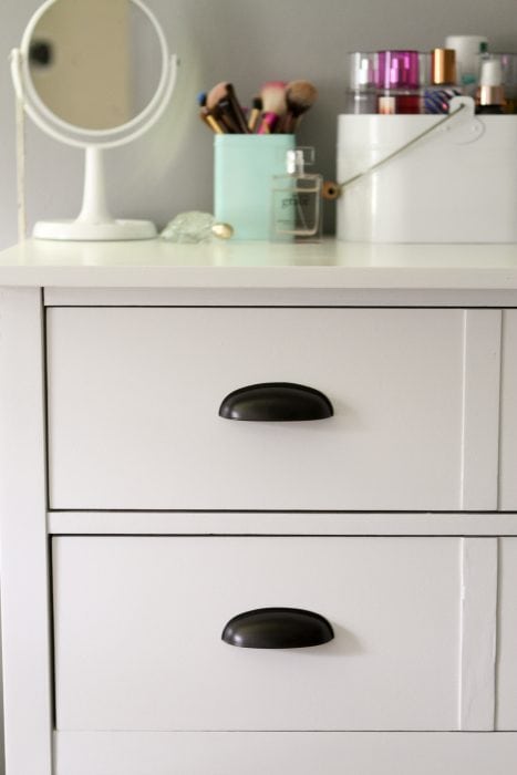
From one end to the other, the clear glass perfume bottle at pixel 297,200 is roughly 0.10 m.
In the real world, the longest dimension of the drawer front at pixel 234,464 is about 0.37 m.
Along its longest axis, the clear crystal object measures 0.07 m.
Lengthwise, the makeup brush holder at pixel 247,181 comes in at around 0.11 m.
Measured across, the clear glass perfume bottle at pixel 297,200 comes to 0.05 m.
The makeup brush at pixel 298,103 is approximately 0.03 m in width.
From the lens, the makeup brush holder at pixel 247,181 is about 1.98 m away.
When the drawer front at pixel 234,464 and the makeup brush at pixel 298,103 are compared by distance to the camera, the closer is the drawer front.
